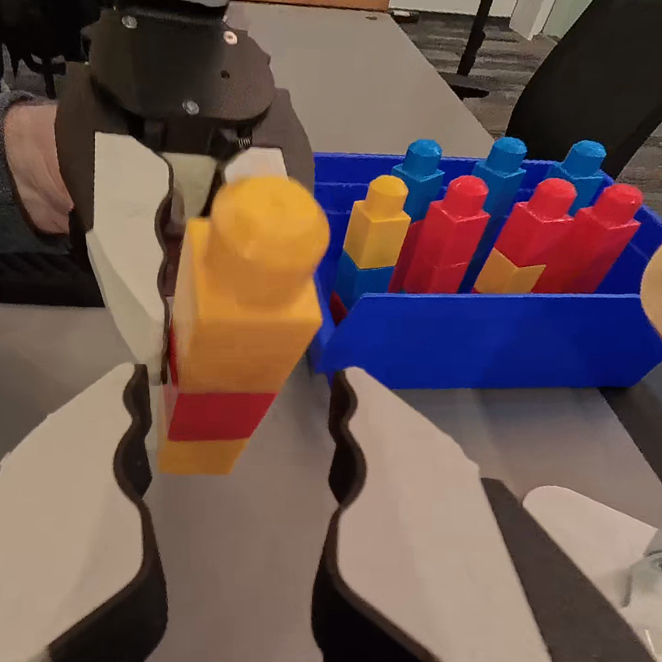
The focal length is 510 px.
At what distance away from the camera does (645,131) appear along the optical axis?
3.633 feet

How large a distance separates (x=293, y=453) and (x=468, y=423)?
0.473 feet

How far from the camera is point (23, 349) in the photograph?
1.241 ft

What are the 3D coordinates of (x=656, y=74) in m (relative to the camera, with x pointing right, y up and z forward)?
(0.561, 0.438, 1.132)

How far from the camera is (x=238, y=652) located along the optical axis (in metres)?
0.244

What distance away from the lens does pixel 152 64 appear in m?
0.204

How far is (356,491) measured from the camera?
86 millimetres

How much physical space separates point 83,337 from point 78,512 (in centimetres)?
37.1

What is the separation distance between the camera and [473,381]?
439mm

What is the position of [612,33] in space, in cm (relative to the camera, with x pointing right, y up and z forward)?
(54.7, 58.2, 128.5)

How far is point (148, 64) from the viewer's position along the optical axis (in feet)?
0.668

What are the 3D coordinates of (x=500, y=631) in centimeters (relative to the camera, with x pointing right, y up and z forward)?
(2.1, -3.9, 6.5)

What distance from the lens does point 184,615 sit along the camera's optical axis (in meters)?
0.252

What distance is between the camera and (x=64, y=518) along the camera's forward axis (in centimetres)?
7.0

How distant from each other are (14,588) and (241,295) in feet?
0.257
